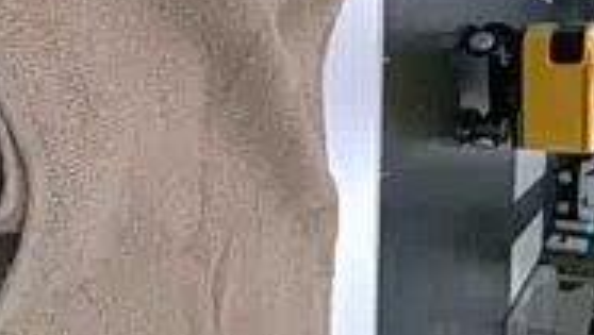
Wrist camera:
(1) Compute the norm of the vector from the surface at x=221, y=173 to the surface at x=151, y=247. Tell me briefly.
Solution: About 6 centimetres apart.
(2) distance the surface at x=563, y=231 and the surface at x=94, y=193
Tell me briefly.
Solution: Straight line: 980 centimetres.
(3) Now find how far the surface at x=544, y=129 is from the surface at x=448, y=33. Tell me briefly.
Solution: The distance is about 83 centimetres.
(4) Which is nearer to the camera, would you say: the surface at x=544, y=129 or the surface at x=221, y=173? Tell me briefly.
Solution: The surface at x=221, y=173 is in front.
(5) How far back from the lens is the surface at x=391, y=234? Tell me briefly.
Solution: Close to 356 centimetres.
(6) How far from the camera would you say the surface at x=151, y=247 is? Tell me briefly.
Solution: Depth: 31 centimetres.
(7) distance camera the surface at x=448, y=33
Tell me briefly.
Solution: Around 432 centimetres.
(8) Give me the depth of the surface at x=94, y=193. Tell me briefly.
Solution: Depth: 26 centimetres.
